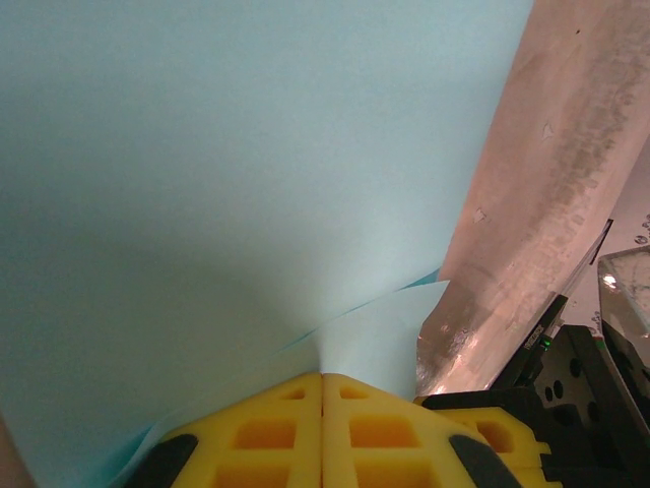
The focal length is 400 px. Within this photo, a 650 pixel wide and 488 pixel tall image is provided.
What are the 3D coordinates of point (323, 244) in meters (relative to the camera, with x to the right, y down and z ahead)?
(0.001, -0.001, 0.075)

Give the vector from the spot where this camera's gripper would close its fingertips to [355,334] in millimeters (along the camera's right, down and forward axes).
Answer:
(9, -12, 7)

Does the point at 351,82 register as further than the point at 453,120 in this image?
No

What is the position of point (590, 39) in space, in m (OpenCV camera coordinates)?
(0.102, -0.078, 0.148)

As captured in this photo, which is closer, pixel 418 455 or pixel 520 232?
pixel 418 455

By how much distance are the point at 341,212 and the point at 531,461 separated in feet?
0.335

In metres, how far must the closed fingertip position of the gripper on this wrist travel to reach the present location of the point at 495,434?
0.074

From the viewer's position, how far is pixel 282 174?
2.39 inches

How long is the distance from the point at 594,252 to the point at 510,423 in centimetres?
59.1

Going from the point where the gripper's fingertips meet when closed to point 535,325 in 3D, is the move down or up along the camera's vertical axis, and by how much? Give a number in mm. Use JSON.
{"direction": "down", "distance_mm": 48}

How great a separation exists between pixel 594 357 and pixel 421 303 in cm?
6.8

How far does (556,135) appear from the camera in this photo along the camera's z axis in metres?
0.167

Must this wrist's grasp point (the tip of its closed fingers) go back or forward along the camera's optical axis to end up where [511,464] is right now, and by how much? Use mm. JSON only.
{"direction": "forward", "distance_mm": 25}

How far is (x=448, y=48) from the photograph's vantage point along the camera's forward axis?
0.258 feet

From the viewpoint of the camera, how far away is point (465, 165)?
108mm

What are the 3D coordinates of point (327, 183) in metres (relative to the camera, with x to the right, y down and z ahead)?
(0.002, -0.011, 0.069)

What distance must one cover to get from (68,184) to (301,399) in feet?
0.186

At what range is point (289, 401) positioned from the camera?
0.076 m

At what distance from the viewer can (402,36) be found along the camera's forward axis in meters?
0.067

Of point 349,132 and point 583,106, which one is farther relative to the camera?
point 583,106

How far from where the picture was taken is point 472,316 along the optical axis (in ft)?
0.621

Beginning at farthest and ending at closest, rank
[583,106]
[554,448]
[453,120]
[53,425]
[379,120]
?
[583,106] > [554,448] > [453,120] > [379,120] > [53,425]

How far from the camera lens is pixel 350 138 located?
69 mm

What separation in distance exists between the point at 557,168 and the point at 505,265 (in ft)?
0.176

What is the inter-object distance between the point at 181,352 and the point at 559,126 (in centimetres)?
17.4

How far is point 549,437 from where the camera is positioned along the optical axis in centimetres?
12.3

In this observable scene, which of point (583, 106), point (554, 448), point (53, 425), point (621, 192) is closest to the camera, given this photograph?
point (53, 425)
